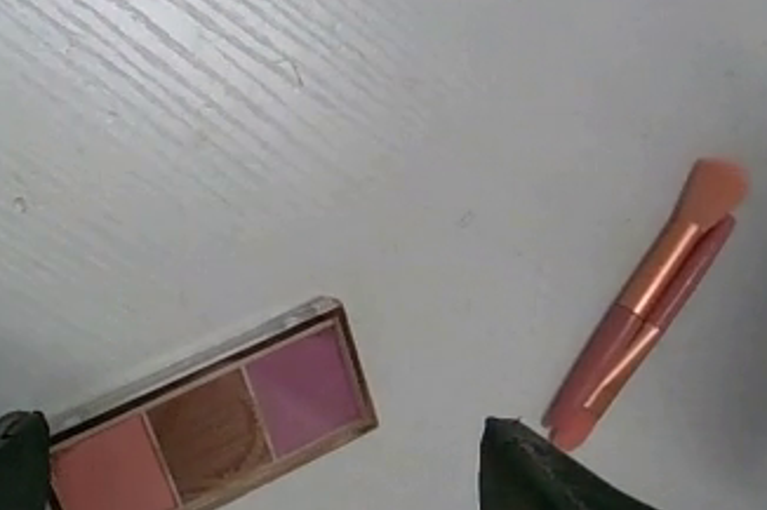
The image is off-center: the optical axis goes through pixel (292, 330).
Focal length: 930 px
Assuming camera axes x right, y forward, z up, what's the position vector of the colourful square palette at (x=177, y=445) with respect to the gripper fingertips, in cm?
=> (-2.9, 12.7, -1.7)
